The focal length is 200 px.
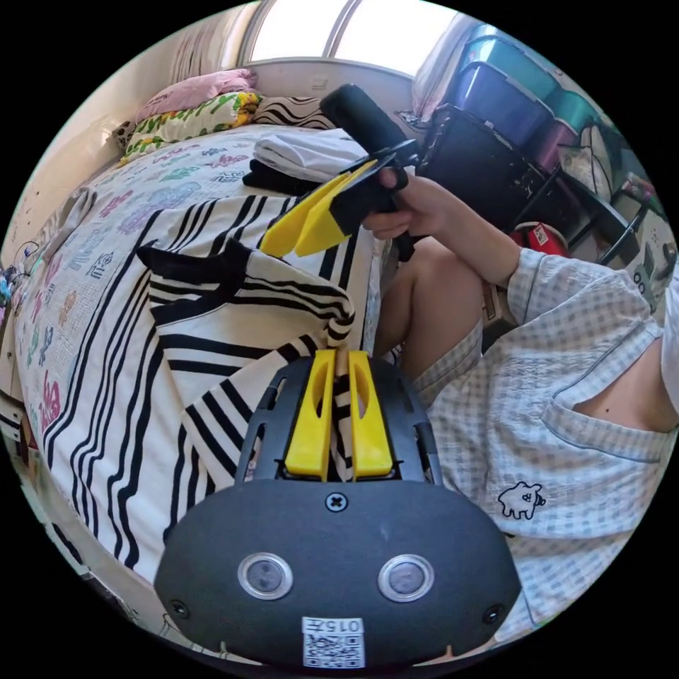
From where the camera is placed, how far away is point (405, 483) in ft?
0.157

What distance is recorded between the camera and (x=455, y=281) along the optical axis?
1.061 ft

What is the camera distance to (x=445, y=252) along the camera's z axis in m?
0.328

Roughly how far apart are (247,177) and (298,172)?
0.106m

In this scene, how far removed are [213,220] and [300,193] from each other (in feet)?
0.571

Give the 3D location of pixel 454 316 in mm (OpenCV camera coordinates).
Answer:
(212, -54, 339)

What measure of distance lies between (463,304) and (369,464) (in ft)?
1.199

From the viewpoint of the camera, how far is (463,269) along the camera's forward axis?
313 mm

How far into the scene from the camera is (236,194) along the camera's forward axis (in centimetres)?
26.4

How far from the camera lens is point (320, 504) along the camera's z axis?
4.4 centimetres

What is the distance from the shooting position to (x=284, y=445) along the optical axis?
6.6cm

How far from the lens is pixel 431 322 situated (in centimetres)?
36.3

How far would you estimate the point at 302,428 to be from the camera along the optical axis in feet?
0.240

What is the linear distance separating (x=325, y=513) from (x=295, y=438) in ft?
0.105

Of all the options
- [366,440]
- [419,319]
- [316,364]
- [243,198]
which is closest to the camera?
[366,440]

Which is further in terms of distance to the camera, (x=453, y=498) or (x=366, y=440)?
(x=366, y=440)

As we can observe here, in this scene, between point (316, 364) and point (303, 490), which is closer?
point (303, 490)

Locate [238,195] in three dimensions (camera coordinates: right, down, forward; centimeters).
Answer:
(-18.7, -26.6, 26.4)

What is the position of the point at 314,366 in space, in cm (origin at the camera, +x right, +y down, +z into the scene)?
(-1.5, 1.2, 10.6)

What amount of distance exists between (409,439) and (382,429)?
1.1cm

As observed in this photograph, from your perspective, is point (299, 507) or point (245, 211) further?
point (245, 211)

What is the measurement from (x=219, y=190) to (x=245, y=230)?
0.634 feet

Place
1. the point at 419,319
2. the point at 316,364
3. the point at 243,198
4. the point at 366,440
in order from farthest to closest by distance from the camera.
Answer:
the point at 419,319, the point at 243,198, the point at 316,364, the point at 366,440
